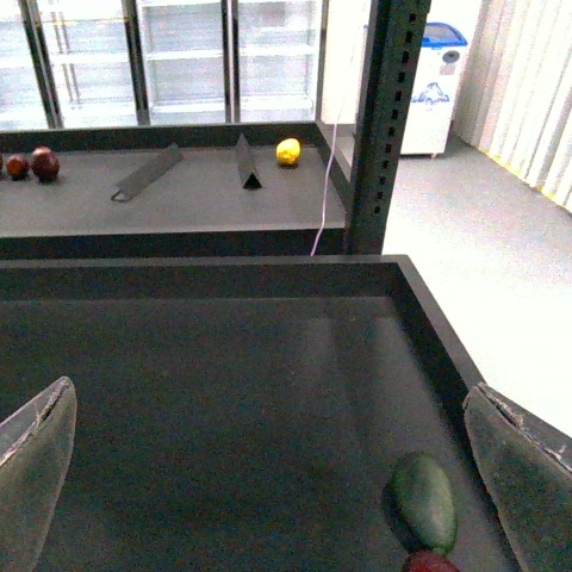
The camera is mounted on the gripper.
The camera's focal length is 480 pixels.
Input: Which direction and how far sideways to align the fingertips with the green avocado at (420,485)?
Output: right by 17.8 cm
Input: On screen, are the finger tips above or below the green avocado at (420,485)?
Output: above
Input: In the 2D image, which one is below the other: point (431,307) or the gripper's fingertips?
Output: the gripper's fingertips
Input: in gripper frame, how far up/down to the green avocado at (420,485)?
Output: down by 33.0 cm
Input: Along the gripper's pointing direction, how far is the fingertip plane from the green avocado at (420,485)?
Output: 23.3 cm
